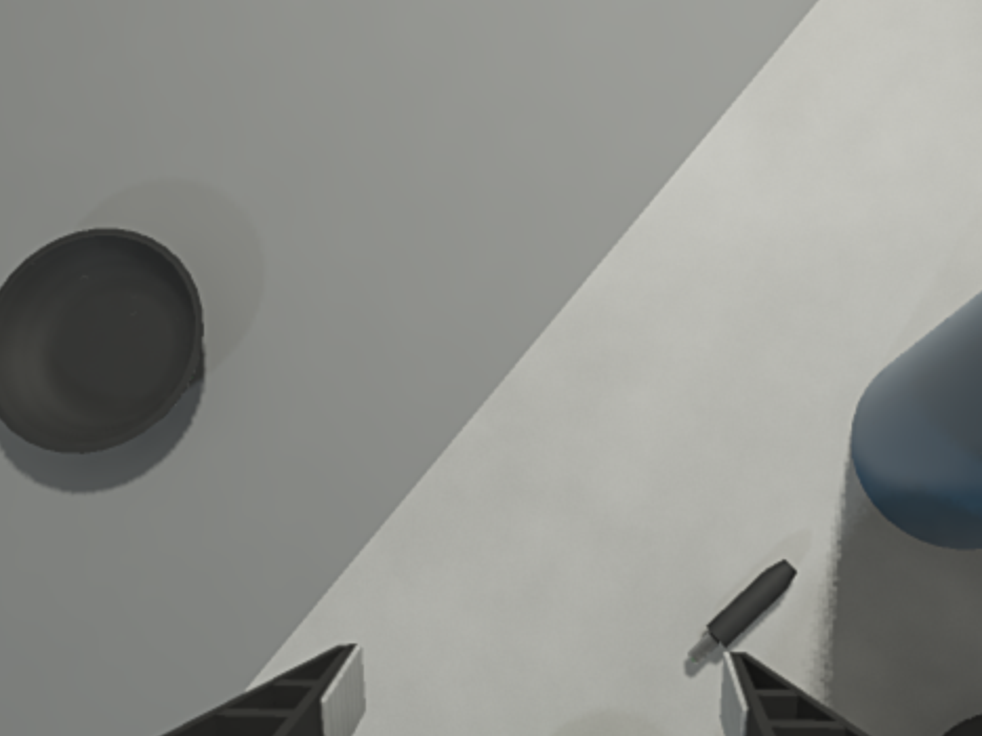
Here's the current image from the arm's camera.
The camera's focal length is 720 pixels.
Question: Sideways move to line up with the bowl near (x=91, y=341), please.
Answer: 18.5 centimeters to the left

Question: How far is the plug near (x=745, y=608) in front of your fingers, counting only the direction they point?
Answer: about 9.0 centimeters

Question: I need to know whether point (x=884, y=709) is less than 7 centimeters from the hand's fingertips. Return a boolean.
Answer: false

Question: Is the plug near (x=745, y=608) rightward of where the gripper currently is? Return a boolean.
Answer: true

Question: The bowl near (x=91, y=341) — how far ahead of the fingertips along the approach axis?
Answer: about 14.7 centimeters

